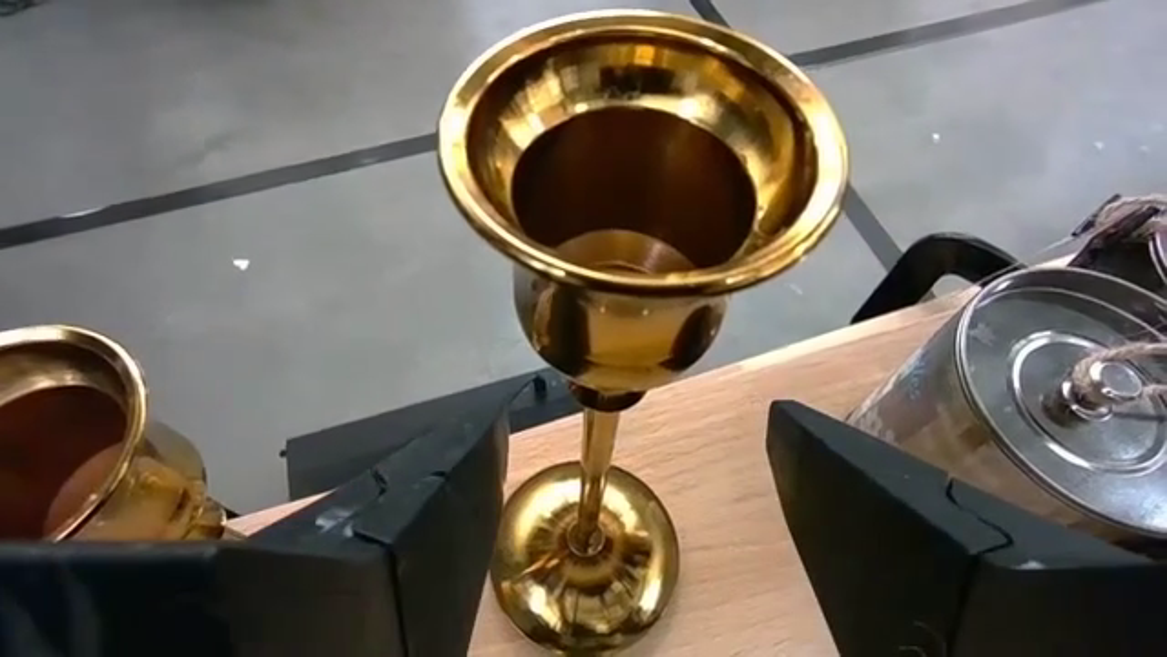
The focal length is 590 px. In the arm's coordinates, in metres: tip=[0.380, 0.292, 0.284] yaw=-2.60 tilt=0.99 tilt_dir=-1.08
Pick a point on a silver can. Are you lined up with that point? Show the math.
Silver can: at (1051, 440)
Spot straight below the gripper: (642, 436)
Error right in the picture: about 0.109 m
Error up in the picture: about 0.016 m
Picture right, in the arm's axes = (cos(yaw), sin(yaw)) = (cos(-2.60), sin(-2.60)) = (-0.857, -0.516)
Picture up, in the arm's axes = (-sin(yaw), cos(yaw)) = (0.516, -0.857)
Move = error right * picture right + error up * picture up = 0.109 * (-0.857, -0.516) + 0.016 * (0.516, -0.857) = (-0.085, -0.070) m
Goal = tip + move = (0.380, 0.292) + (-0.085, -0.070) = (0.295, 0.222) m
Length of the move = sqrt((-0.085)^2 + (-0.070)^2) = 0.110 m
Lined up (within 0.02 m)? 0.110 >= 0.02, so no
